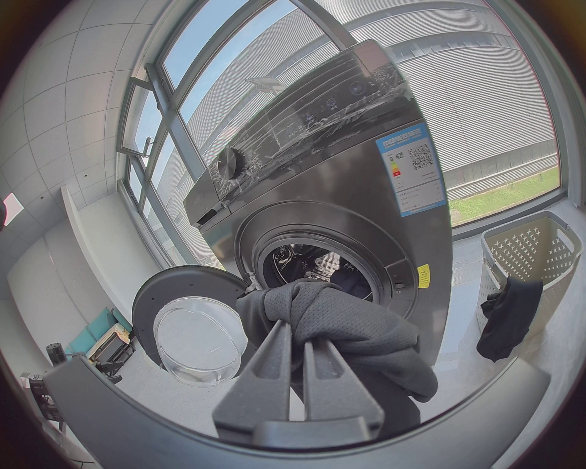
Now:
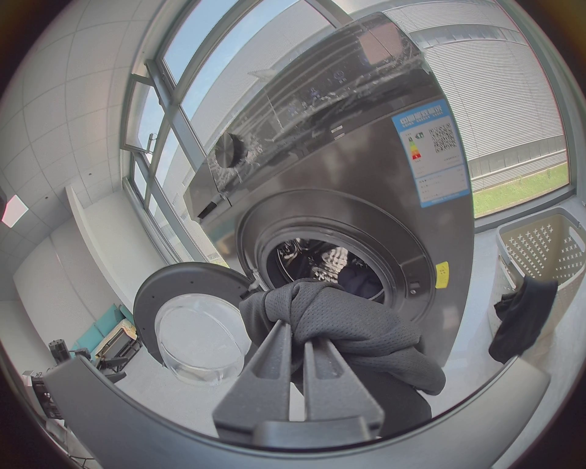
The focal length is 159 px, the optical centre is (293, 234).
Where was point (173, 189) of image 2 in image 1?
[167, 193]
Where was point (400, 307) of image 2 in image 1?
[387, 307]
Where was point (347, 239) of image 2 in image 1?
[338, 244]
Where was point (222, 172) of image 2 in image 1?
[224, 182]
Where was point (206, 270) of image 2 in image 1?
[205, 273]
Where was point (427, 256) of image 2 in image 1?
[409, 259]
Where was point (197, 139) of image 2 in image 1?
[193, 143]
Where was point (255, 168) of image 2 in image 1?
[255, 180]
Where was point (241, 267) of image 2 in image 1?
[238, 271]
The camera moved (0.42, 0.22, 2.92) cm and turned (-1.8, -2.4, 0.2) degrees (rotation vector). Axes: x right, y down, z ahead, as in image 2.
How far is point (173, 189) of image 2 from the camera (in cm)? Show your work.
Same point in image 1: (167, 193)
Lens distortion: too large to triangulate
Depth ≈ 188.2 cm
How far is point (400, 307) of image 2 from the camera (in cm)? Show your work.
Same point in image 1: (387, 307)
Lens distortion: too large to triangulate
Depth ≈ 26.3 cm
